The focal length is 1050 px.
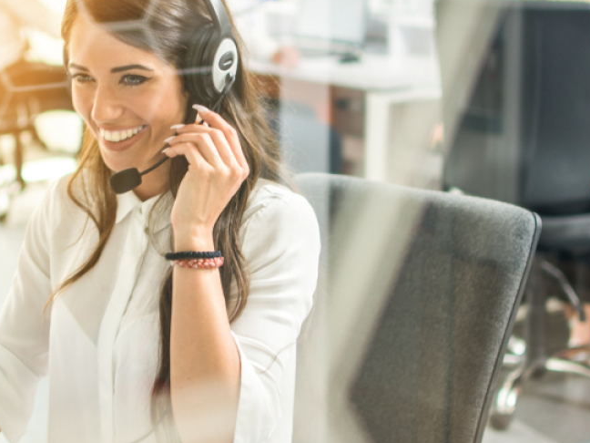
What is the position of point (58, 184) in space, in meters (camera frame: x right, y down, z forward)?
(-0.21, -0.03, 0.93)

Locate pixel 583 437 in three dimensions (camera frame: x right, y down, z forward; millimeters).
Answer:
(564, 423, 2133)

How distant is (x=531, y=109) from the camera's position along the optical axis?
81.8 inches

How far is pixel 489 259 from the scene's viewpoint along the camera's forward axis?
907 millimetres

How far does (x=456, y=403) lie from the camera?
0.91 metres

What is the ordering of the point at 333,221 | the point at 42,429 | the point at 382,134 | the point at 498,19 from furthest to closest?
the point at 382,134, the point at 498,19, the point at 42,429, the point at 333,221

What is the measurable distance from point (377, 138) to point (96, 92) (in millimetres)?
2111

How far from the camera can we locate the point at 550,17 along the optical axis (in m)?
2.02

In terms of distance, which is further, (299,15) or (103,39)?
(299,15)

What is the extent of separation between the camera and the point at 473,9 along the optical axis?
2.15m

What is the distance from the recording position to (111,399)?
881 mm

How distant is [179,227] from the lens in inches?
30.9

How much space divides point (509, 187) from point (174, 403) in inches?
56.6

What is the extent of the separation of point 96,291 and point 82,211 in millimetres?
78

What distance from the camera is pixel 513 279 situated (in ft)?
2.93

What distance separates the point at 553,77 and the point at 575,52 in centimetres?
6

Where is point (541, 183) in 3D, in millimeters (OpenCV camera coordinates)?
(483, -75, 2118)

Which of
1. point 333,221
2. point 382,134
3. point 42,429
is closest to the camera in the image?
point 333,221

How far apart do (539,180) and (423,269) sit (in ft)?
4.01

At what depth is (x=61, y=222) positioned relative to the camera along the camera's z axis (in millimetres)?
920

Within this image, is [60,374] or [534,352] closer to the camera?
[60,374]

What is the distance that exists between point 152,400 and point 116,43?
0.29 meters

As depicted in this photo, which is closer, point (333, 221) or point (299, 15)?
point (333, 221)
